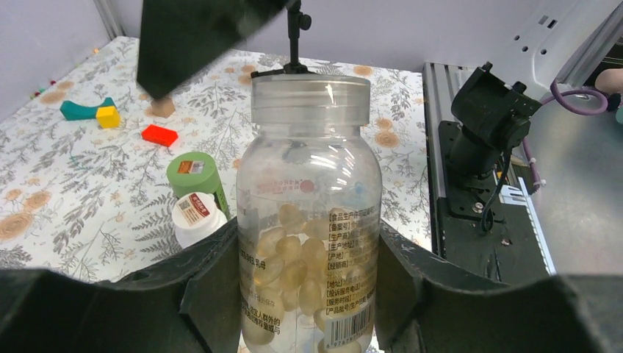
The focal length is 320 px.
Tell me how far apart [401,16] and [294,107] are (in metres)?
0.662

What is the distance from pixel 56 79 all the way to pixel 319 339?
0.800m

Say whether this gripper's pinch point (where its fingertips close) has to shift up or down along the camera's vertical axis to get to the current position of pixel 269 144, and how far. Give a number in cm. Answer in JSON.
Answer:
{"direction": "up", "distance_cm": 2.9}

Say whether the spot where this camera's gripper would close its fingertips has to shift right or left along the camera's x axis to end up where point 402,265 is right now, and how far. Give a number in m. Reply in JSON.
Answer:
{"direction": "right", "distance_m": 0.027}

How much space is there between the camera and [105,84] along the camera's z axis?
606 millimetres

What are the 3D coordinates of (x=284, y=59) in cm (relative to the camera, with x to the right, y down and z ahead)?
(-6.2, -26.4, 69.1)

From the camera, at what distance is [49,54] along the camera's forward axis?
0.619 meters

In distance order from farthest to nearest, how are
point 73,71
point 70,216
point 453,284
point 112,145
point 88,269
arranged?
point 73,71
point 112,145
point 70,216
point 88,269
point 453,284

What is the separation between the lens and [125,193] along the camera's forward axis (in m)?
0.434

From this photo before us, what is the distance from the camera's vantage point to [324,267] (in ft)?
0.310

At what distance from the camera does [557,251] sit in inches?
15.36

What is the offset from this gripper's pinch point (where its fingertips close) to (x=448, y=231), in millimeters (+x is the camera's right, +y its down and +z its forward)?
(176, 47, 256)

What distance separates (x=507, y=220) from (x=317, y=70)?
1.481 feet

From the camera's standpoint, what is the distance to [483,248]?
38.8 cm

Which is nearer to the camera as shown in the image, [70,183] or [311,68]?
[70,183]

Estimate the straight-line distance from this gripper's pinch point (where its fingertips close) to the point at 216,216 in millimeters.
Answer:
168

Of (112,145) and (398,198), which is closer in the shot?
(398,198)

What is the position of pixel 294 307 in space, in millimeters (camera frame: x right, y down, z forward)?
(-6, 39, 97)

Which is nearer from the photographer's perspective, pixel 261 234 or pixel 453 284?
pixel 453 284

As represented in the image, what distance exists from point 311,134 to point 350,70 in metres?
0.619

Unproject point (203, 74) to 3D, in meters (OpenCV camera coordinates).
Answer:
(-0.222, -0.214, 0.639)

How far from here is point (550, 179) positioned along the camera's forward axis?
47.3cm

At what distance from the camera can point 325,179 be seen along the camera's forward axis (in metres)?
0.090

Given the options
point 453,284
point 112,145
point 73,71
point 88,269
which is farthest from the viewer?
point 73,71

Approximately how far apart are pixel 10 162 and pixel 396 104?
0.631m

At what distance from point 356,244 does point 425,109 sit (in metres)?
0.566

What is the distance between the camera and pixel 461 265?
14.76 inches
